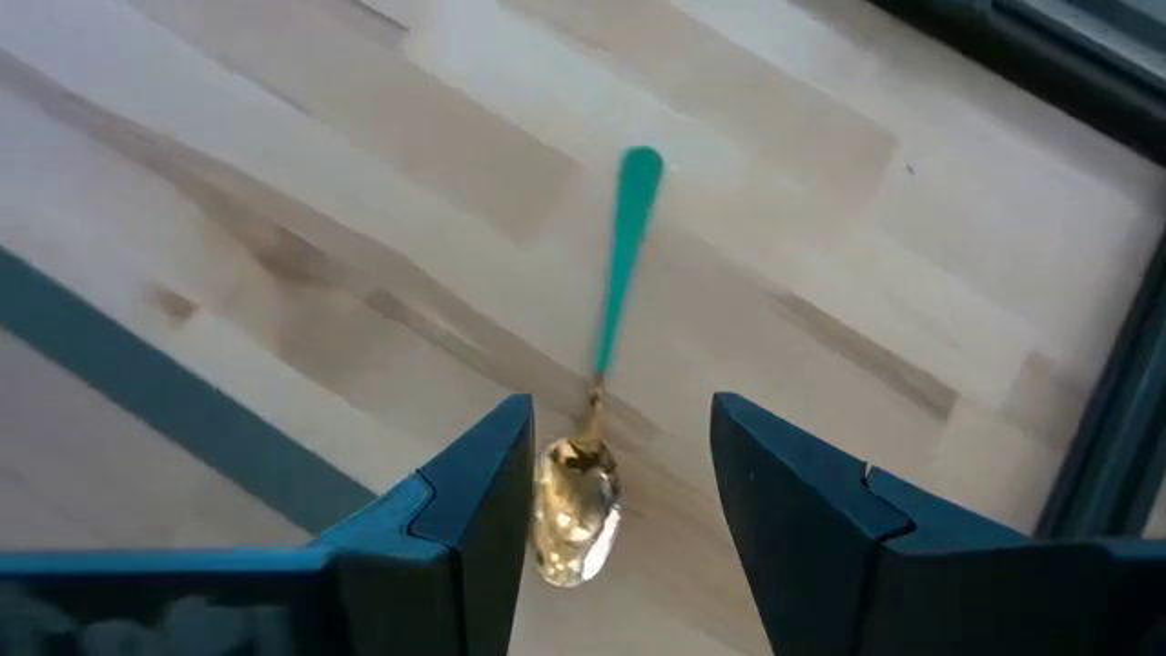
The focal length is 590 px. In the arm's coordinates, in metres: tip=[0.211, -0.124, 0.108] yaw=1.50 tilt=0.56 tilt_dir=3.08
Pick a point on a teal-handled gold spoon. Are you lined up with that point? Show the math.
Teal-handled gold spoon: at (602, 367)
Where the gripper would land: (608, 435)
Offset right in the picture: about -0.002 m
Offset up in the picture: about 0.027 m
Picture right, in the arm's axes = (cos(yaw), sin(yaw)) = (cos(1.50), sin(1.50)) = (0.071, 0.997)
Picture up, in the arm's axes = (-sin(yaw), cos(yaw)) = (-0.997, 0.071)
Move = offset right * picture right + offset up * picture up = -0.002 * (0.071, 0.997) + 0.027 * (-0.997, 0.071) = (-0.027, 0.000) m
New position = tip + move = (0.211, -0.124) + (-0.027, 0.000) = (0.184, -0.124) m
Length of the move = sqrt((-0.027)^2 + 0.000^2) = 0.027 m
Lined up (within 0.02 m)? 0.027 >= 0.02, so no
